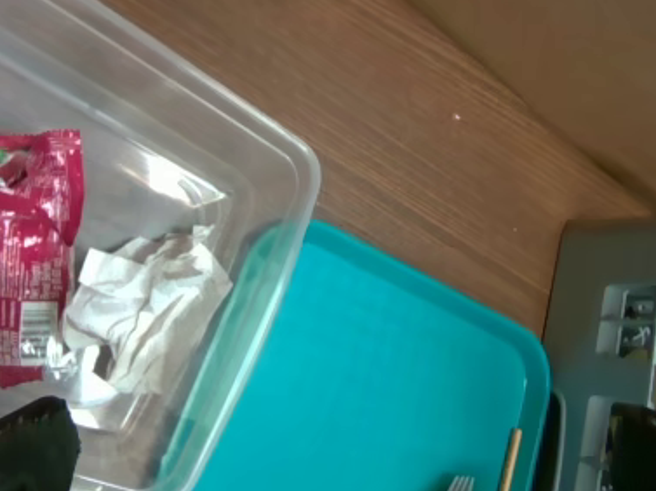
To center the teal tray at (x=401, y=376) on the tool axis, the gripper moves 0.042m right and 0.218m down.
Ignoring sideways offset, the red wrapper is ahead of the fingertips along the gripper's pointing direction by 0.172m.
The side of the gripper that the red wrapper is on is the left.
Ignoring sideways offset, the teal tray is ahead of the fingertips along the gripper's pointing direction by 0.266m.
